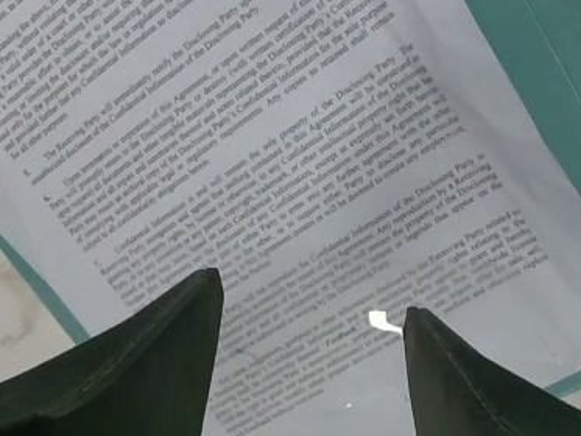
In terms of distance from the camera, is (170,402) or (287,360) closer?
(170,402)

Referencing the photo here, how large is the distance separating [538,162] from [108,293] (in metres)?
0.185

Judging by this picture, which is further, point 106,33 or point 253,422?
point 253,422

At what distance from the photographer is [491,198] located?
0.748ft

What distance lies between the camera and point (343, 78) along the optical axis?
0.228 meters

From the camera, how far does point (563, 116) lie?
0.216m

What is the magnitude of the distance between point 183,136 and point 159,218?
0.036 m

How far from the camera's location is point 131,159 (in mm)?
251

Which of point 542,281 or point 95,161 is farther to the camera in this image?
point 95,161

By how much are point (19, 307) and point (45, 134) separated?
3.23 inches

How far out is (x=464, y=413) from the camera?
0.273 ft

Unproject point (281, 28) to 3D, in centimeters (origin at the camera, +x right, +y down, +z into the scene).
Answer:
(-0.3, -6.9, 22.7)

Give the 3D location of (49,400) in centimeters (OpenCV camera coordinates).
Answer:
(-3.3, 2.5, 8.5)

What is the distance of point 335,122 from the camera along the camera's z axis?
0.762 feet

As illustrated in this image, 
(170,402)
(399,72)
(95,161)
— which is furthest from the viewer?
(95,161)

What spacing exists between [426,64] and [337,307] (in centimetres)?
10.2

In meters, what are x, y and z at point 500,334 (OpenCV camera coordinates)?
(0.085, 0.047, 0.241)

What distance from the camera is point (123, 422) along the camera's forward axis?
88 mm

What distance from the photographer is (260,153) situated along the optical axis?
24.0cm

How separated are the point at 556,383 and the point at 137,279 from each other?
7.15 inches

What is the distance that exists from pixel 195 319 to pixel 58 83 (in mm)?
152

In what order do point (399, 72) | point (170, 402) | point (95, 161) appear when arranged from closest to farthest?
1. point (170, 402)
2. point (399, 72)
3. point (95, 161)

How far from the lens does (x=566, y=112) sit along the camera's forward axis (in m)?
0.216
